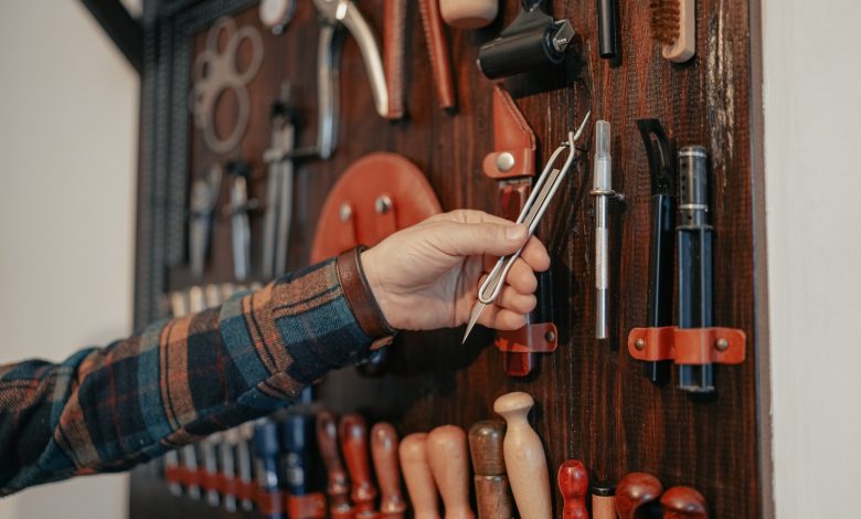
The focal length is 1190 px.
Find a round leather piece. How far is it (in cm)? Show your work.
Position in the image: (372, 204)
Opposite edges: (311, 245), (423, 173)
Size in the image = √((423 - 311)² + (245 - 173)²) = 133 px
Actual size ≈ 11.5 cm
Depth = focal length × actual size / size in the image = 1190 × 11.5 / 133 = 102.9 cm
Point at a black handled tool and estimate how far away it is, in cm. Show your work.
Position in the image: (659, 236)
Opposite edges: (657, 119), (661, 384)
Size in the image = √((661 - 657)² + (384 - 119)²) = 265 px
Actual size ≈ 18.1 cm
Depth = focal length × actual size / size in the image = 1190 × 18.1 / 265 = 81.3 cm
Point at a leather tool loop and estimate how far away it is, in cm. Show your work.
Position in the image: (688, 345)
Opposite edges: (628, 342), (744, 347)
Size in the image = √((744 - 628)² + (347 - 342)²) = 116 px
Actual size ≈ 7.7 cm
Depth = focal length × actual size / size in the image = 1190 × 7.7 / 116 = 79.0 cm
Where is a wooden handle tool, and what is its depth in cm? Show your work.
Position in the image: (358, 462)
Opposite edges: (350, 414), (364, 511)
Size in the image = √((364 - 350)² + (511 - 414)²) = 98 px
Actual size ≈ 8.3 cm
Depth = focal length × actual size / size in the image = 1190 × 8.3 / 98 = 100.8 cm
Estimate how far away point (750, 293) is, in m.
0.787
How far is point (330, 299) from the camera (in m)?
0.891
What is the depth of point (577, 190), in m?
0.882
